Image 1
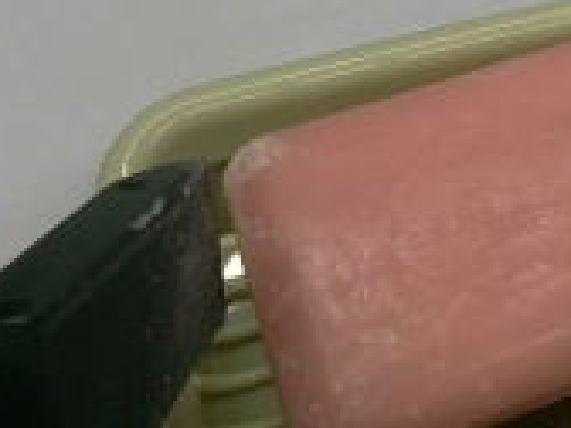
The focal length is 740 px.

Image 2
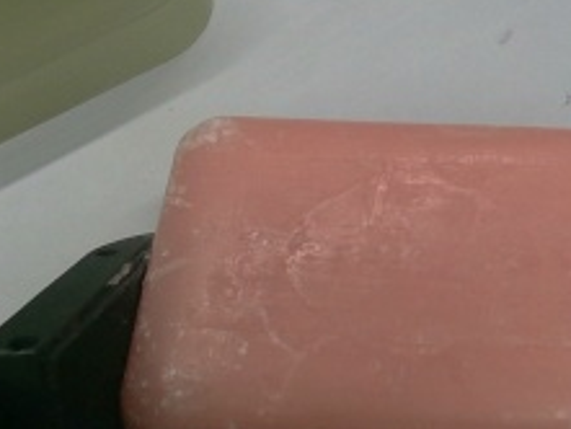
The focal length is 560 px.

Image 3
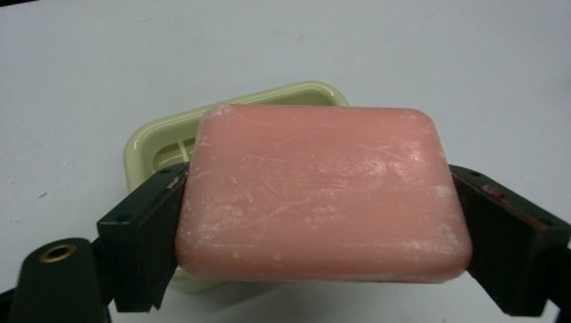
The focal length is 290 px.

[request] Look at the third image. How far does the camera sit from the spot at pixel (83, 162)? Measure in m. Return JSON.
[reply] {"result_m": 0.175}
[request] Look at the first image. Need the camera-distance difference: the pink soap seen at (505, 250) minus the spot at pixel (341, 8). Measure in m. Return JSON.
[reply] {"result_m": -0.081}
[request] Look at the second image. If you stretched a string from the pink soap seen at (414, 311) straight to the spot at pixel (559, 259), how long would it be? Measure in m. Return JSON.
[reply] {"result_m": 0.020}
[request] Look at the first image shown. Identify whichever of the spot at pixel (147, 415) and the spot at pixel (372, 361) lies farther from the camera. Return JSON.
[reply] {"result": "spot at pixel (372, 361)"}
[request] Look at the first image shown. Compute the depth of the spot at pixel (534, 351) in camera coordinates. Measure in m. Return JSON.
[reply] {"result_m": 0.099}
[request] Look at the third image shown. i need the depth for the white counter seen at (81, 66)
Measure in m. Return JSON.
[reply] {"result_m": 0.212}
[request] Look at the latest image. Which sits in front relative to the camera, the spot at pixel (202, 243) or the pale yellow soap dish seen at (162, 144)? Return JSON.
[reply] {"result": "spot at pixel (202, 243)"}
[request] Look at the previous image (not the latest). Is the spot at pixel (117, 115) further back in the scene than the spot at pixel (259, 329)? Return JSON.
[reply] {"result": true}
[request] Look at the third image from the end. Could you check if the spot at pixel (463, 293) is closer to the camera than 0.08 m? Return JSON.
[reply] {"result": false}
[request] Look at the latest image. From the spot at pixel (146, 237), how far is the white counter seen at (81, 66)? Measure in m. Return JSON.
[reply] {"result_m": 0.209}
